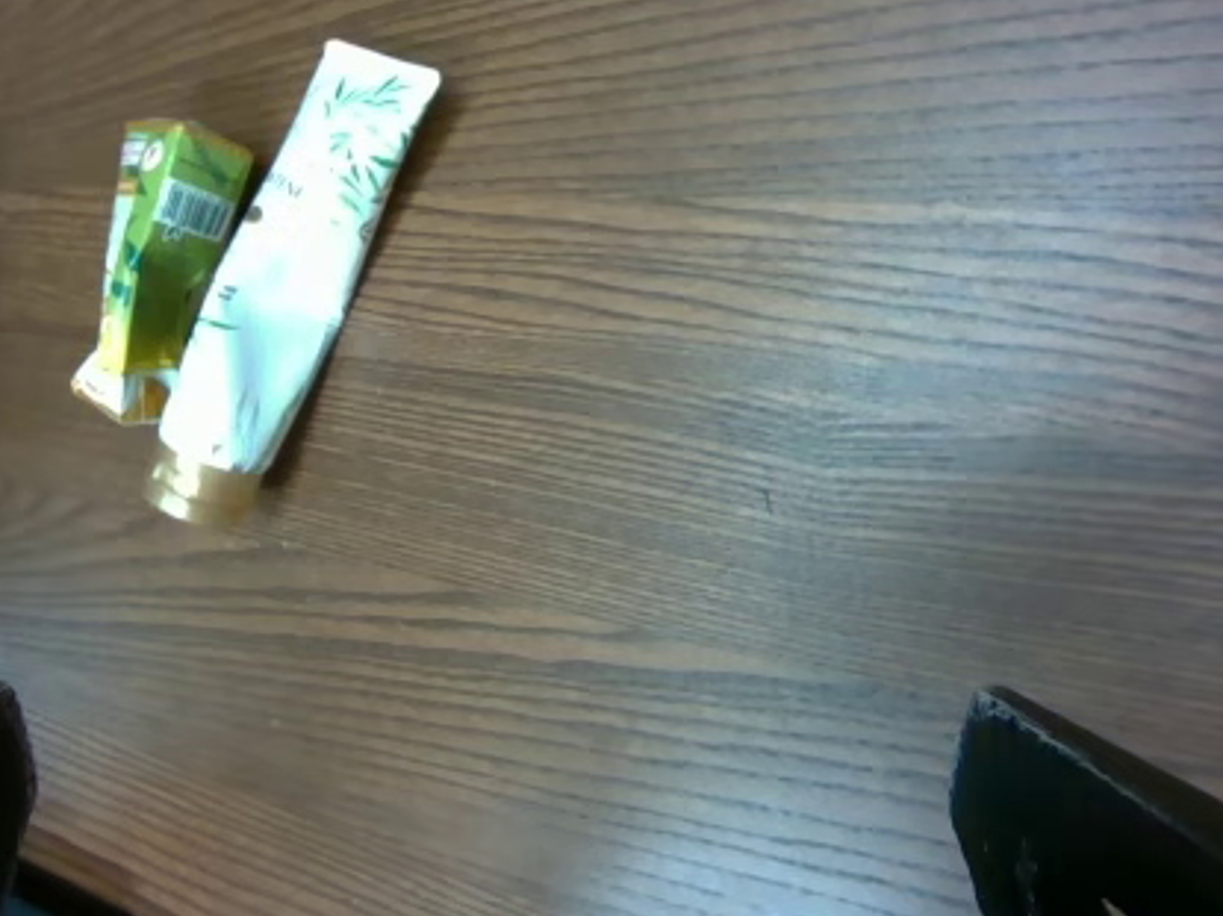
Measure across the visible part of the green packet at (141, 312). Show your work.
True size ≈ 13.2 cm
Edge pixels: (112, 417), (195, 125)
Size in pixels = √((195 - 112)² + (417 - 125)²) = 304 px
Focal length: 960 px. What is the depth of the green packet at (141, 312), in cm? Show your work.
Depth = focal length · true size / size in pixels = 960 · 13.2 / 304 = 41.7 cm
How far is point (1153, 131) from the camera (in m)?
0.290
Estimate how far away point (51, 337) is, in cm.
51.6
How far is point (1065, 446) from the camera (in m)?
0.300
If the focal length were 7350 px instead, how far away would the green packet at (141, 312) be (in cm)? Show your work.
Depth = focal length · true size / size in pixels = 7350 · 13.2 / 304 = 319.1 cm
